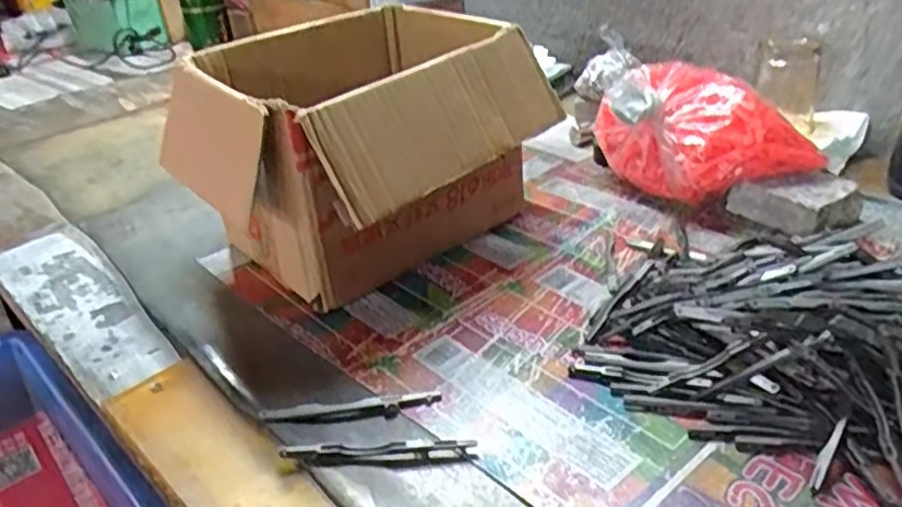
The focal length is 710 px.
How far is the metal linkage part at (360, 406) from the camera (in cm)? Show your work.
Edges: (259, 420), (440, 400)
True span ≈ 10.4 cm
Span in pixels = sqrt((440 - 259)^2 + (420 - 400)^2) = 182 px
Depth = focal length * true span / span in pixels = 710 * 10.4 / 182 = 40.6 cm
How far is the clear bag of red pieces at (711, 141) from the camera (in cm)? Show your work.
Edges: (595, 143), (813, 143)
True span ≈ 18.0 cm
Span in pixels = 813 - 595 = 218 px
Depth = focal length * true span / span in pixels = 710 * 18.0 / 218 = 58.6 cm
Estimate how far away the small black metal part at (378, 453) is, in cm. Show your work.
Edges: (279, 455), (476, 447)
True span ≈ 10.3 cm
Span in pixels = sqrt((476 - 279)^2 + (455 - 447)^2) = 197 px
Depth = focal length * true span / span in pixels = 710 * 10.3 / 197 = 37.1 cm
